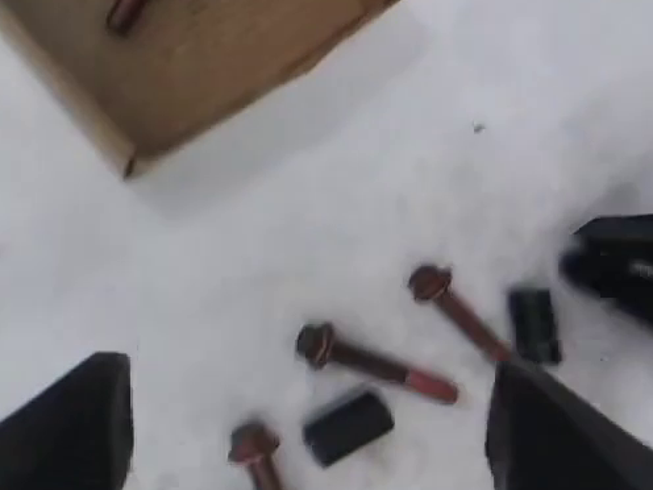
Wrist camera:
<question>how far apart the bolt at pixel (378,364) and the surface at (331,324)
Round it.</question>
<answer>1 inch</answer>
<question>how far between the surface at (67,171) and the sleeve at pixel (348,426)
Round it.</question>
<answer>6 inches</answer>
<question>For the bolt at pixel (378,364) and the surface at (575,220), whose distance to the camera is larger?</question>
<answer>the surface at (575,220)</answer>
<question>How far is the surface at (123,235) to the surface at (575,220)? Round it.</question>
<answer>8 inches</answer>
<question>Can you tell if the sleeve at pixel (348,426) is more than 7 inches away from the camera? (Y/N)</question>
<answer>Y</answer>
<question>For this image, determine the depth of the surface at (123,235). Round it.</question>
<answer>10 inches</answer>
<question>how far away is the surface at (416,194) from the surface at (260,42)
Round it.</question>
<answer>4 inches</answer>
<question>Find the depth of the surface at (161,365). Round it.</question>
<answer>10 inches</answer>
